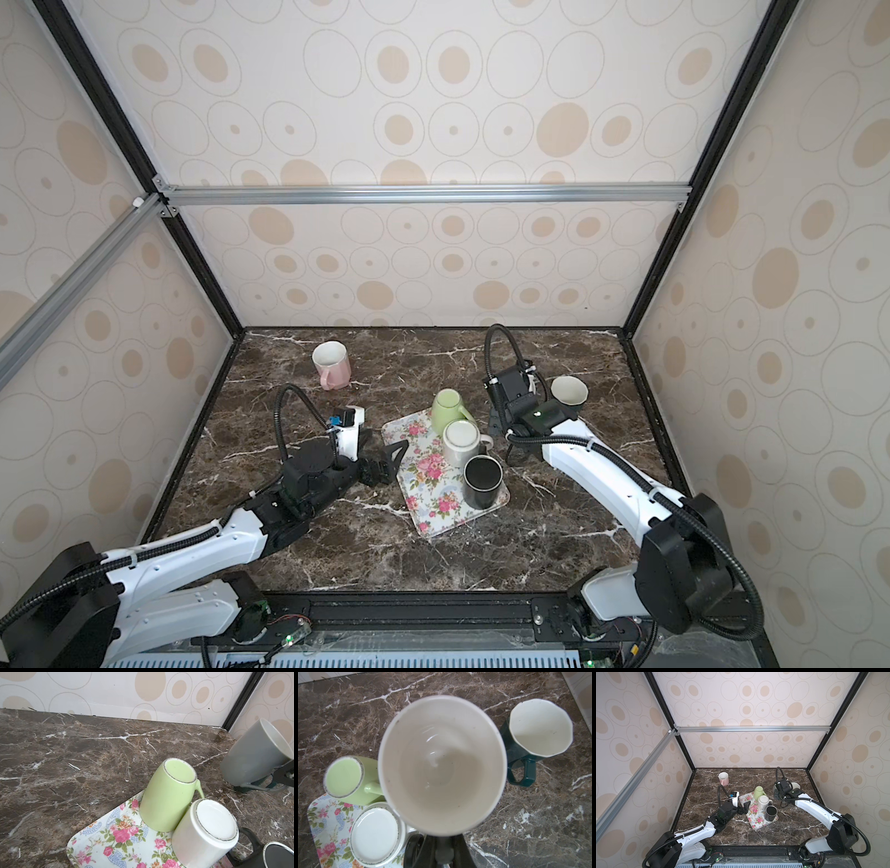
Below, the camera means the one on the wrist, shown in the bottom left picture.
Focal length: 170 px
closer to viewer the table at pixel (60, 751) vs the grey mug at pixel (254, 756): grey mug
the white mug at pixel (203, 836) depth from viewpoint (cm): 23.2
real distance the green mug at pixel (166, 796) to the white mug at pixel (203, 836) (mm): 75
